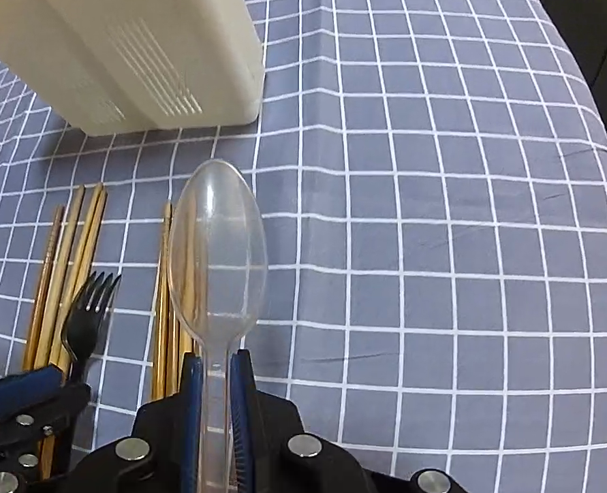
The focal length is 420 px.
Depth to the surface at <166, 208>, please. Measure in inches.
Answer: approximately 9.1 in
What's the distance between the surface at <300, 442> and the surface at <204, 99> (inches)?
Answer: approximately 7.7 in
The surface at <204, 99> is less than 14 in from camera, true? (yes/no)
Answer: yes
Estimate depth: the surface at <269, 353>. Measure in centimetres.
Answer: approximately 19.6 cm
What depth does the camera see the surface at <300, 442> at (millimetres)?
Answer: approximately 79 mm
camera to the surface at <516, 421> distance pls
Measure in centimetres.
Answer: approximately 16.8 cm
